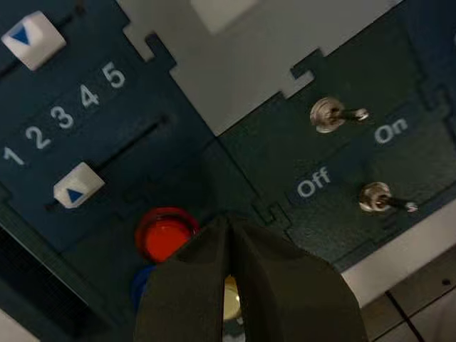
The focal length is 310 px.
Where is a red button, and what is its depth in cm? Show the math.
Location: (164, 234)
Endpoints: (140, 251), (185, 210)
Size in the image = √((185 − 140)² + (251 − 210)²) = 61 px
True size ≈ 3.1 cm
Distance = focal length × true size ÷ size in the image = 310 × 3.1 ÷ 61 = 15.8 cm
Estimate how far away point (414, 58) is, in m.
0.15
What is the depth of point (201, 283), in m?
0.08
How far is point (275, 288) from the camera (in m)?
0.07
